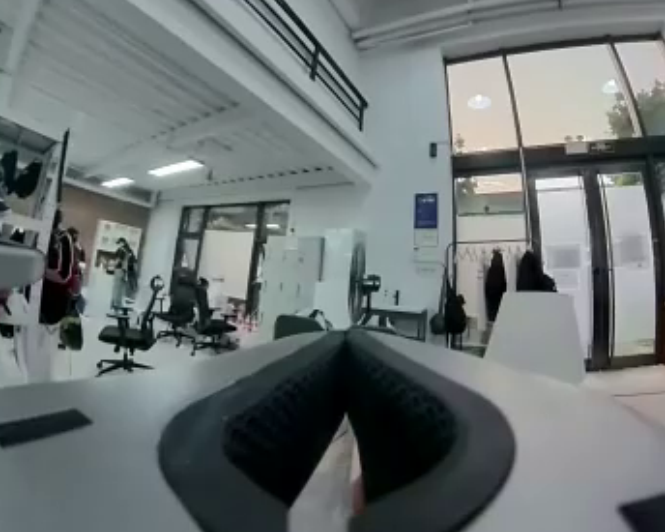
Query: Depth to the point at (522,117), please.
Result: 3.10 metres
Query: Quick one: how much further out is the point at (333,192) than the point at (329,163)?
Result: 0.88 metres
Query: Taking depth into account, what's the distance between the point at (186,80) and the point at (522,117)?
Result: 4.08 metres
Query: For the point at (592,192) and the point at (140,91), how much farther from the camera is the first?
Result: 0.45 metres
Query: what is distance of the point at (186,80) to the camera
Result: 2.11 metres
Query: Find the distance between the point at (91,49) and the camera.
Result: 1.59 metres
